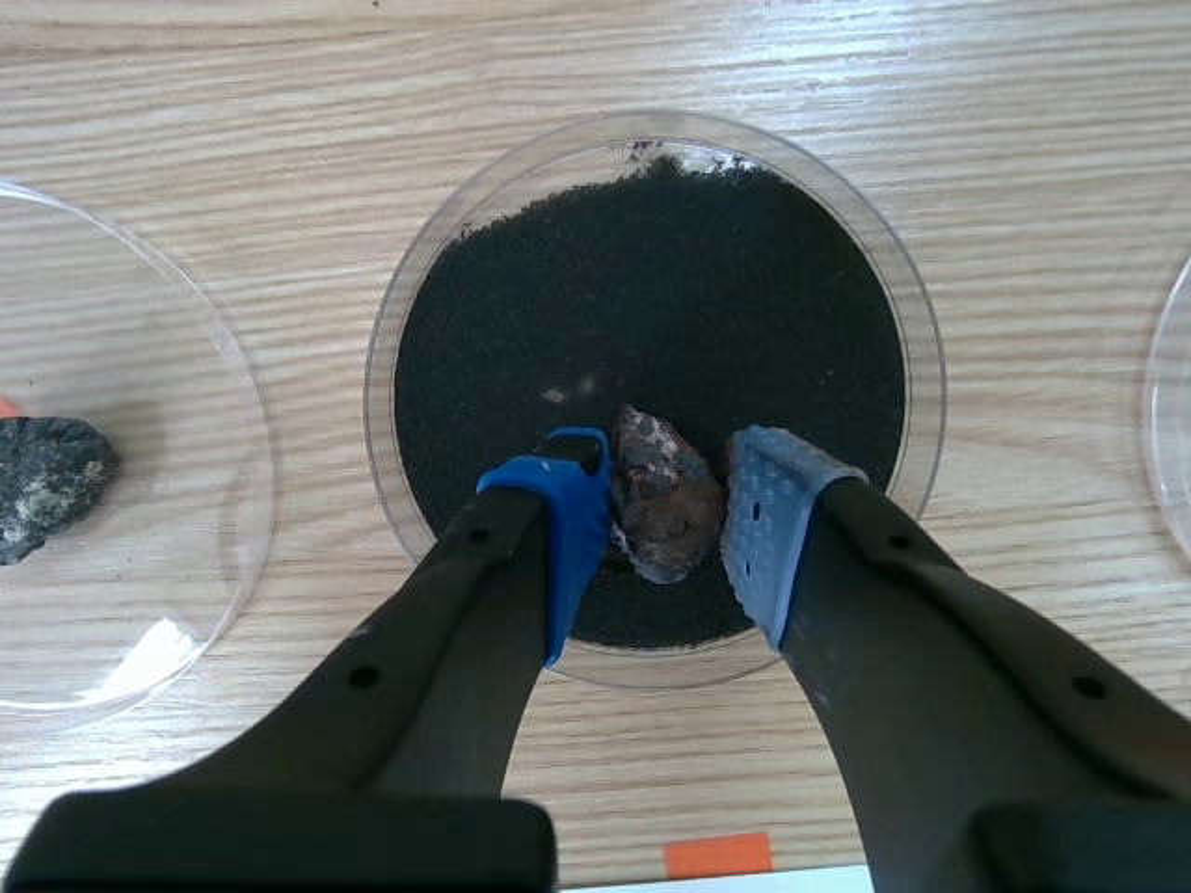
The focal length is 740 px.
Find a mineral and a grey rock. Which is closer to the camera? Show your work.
Mineral: pixel (665, 505), depth ≈ 14.8 cm
Grey rock: pixel (47, 480), depth ≈ 11.4 cm
Comparison: 11.4 < 14.8
Answer: grey rock
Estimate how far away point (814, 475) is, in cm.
12.1
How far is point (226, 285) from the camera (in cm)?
12.5
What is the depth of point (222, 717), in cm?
13.7
